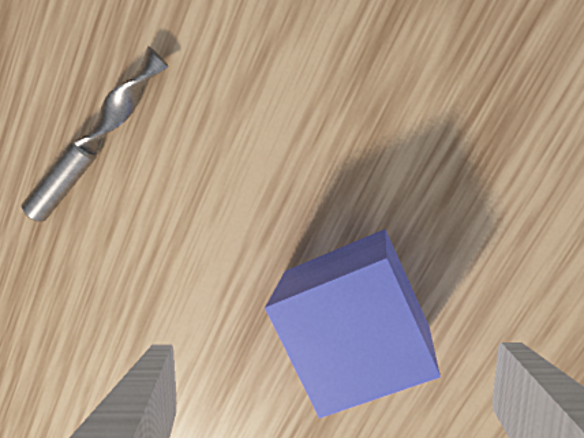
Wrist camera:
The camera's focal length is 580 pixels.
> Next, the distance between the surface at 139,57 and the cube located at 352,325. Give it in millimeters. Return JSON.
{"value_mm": 142}
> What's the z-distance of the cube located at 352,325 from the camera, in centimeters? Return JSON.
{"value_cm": 20.7}
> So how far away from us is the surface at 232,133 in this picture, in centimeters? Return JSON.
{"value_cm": 24.7}
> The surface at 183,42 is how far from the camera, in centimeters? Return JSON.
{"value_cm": 24.3}
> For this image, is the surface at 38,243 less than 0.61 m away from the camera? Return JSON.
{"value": true}
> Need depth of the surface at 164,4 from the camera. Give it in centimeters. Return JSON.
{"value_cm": 24.1}
